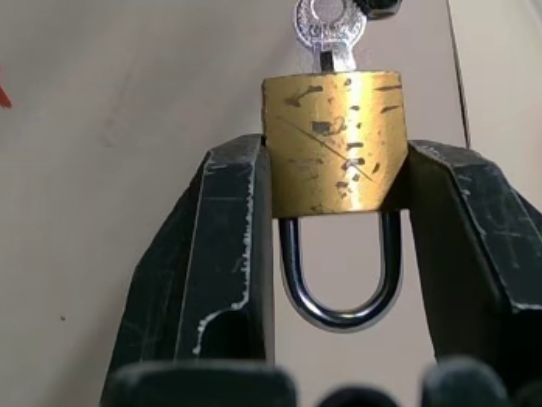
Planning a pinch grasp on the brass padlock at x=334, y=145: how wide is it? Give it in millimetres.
The brass padlock at x=334, y=145 measures 23 millimetres across.
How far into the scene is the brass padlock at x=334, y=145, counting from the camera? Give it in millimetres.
From the viewpoint of this photo, the brass padlock at x=334, y=145 is 101 millimetres away.
